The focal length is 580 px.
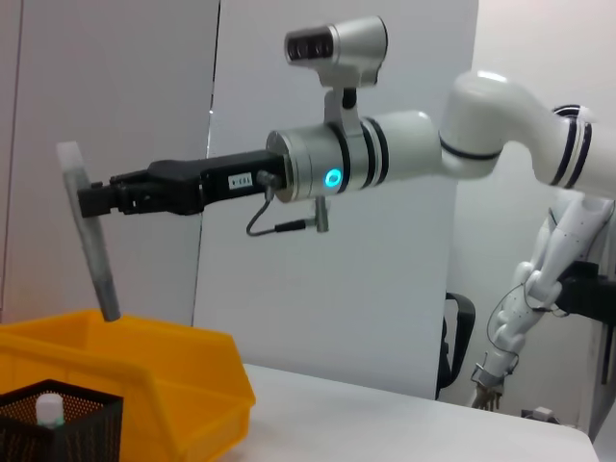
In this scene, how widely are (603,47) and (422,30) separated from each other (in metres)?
1.743

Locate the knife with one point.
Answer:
[91,242]

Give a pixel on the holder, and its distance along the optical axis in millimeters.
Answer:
(58, 427), 369 millimeters

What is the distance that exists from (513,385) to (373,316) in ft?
5.568

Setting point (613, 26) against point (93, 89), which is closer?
point (93, 89)

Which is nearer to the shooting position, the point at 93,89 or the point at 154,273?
the point at 93,89

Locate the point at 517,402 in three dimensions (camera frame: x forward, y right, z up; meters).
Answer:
(2.338, 0.852, -0.669)

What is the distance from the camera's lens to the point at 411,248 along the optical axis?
0.871 metres

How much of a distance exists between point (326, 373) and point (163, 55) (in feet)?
1.718

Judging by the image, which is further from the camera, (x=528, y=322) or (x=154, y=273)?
(x=528, y=322)

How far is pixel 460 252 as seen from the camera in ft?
7.935

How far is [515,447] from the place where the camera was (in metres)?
0.690

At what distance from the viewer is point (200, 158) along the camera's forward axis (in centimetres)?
93.1

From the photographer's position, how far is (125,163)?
74.8 centimetres

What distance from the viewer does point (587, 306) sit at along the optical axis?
1869 mm

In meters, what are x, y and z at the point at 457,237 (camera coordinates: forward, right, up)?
(2.417, 0.642, -0.014)

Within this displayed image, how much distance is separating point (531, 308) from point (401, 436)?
1.280 metres

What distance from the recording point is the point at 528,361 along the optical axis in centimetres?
232.5

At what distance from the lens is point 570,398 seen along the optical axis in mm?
2283
